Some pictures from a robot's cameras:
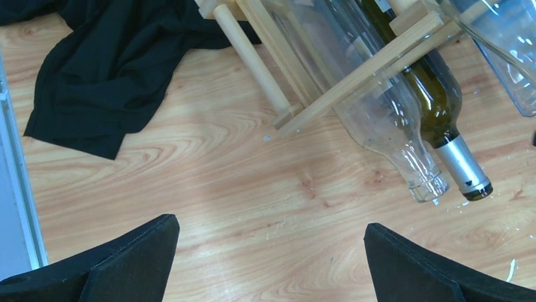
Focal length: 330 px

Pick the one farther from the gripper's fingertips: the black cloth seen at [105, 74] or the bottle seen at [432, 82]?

the black cloth

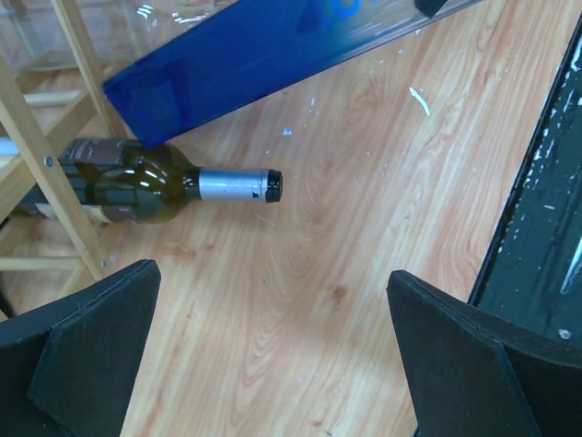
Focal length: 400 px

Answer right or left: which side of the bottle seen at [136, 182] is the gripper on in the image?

right

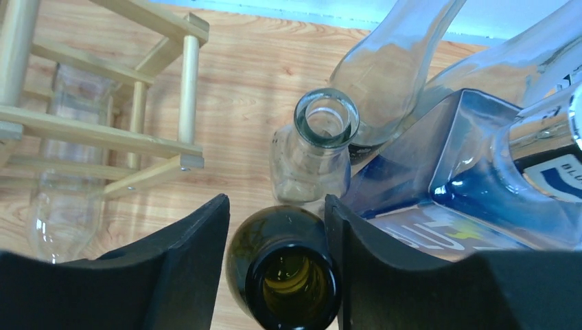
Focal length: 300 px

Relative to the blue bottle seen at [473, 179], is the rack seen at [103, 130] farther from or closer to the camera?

farther

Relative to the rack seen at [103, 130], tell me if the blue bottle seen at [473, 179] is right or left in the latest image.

right

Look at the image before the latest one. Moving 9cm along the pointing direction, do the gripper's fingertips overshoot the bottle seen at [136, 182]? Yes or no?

no

